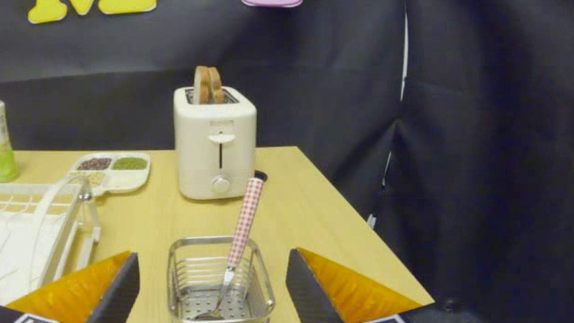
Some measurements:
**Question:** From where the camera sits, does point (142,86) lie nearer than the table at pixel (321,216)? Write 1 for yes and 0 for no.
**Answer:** 0

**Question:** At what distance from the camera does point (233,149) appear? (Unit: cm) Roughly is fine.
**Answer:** Roughly 43 cm from the viewpoint.

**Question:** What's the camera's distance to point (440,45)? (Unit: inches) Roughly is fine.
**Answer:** I'd estimate 27 in.

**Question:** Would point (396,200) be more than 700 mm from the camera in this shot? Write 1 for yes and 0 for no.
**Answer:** 1

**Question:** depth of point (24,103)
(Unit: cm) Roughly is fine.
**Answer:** 52 cm or so.

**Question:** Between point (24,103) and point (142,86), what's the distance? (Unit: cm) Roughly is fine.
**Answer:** Close to 34 cm.

